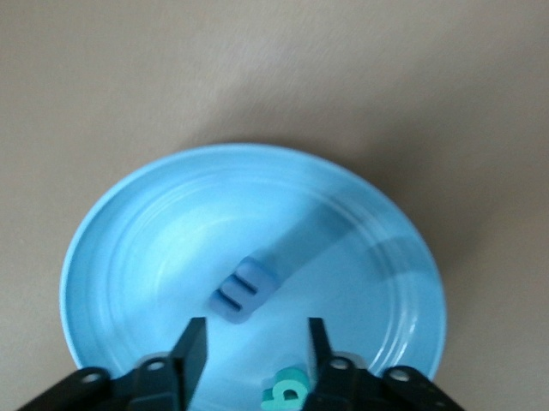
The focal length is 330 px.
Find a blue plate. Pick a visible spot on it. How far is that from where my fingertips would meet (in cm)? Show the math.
Where the fingertips would meet: at (256, 334), depth ≈ 16.4 cm
Blue plate: at (129, 231), depth ≈ 17.3 cm
Forward = object depth - fingertip depth = 17.3 - 16.4 = 0.9 cm
Right of the fingertips ≈ -6.7 cm
Down from the fingertips ≈ -5.1 cm
Straight-line distance = √(forward² + right² + down²) = √(0.9² + (-6.7)² + (-5.1)²) = 8.5 cm
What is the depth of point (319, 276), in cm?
17.9
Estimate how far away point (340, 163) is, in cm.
16.9
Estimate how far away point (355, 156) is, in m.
0.168
